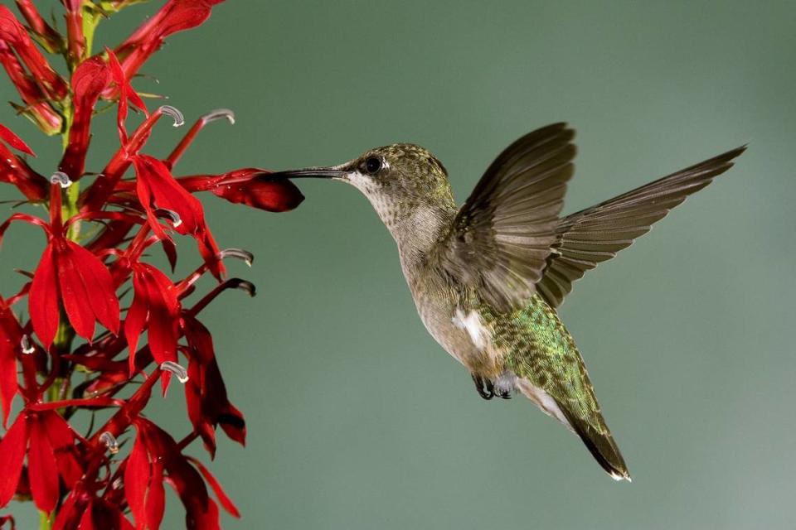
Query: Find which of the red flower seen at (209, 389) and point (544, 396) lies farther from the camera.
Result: point (544, 396)
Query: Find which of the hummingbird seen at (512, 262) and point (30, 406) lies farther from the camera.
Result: hummingbird seen at (512, 262)
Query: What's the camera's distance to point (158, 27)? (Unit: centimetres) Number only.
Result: 22.1
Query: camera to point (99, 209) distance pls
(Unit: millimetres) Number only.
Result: 212
